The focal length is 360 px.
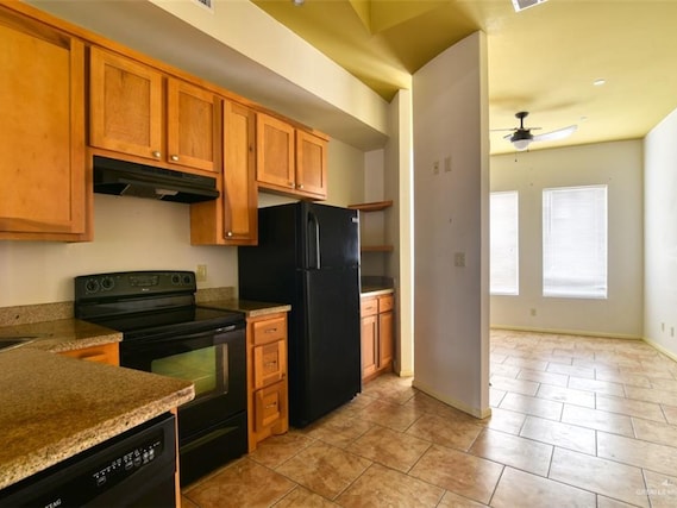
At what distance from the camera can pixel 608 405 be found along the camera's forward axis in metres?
3.09

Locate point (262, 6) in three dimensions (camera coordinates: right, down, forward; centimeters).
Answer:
(-53, -170, 242)

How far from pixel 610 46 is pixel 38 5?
4015mm

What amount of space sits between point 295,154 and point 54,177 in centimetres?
176

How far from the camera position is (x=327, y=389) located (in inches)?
110

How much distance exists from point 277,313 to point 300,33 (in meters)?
2.15

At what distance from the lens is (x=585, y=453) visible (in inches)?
92.1

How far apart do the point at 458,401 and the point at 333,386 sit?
41.9 inches

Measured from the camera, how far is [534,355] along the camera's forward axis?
4.60 meters

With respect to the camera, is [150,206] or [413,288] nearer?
[150,206]

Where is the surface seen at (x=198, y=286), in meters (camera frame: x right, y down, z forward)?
(-1.07, 0.24, 2.66)

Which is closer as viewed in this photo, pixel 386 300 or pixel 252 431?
pixel 252 431

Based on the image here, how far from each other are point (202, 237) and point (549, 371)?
12.5 ft

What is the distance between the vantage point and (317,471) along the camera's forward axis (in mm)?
2123

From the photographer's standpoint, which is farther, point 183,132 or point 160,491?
point 183,132

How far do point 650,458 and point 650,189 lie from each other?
4.19 m

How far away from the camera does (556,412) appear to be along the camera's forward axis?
2950 mm

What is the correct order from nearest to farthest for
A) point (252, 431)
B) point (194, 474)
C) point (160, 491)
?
point (160, 491)
point (194, 474)
point (252, 431)

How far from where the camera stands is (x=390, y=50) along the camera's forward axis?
10.1 ft

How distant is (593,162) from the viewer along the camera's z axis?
218 inches

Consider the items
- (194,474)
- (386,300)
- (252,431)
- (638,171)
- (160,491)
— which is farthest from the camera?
(638,171)

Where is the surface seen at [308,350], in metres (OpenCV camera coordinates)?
(-0.22, 0.71, 2.62)

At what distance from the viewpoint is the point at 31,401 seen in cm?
78
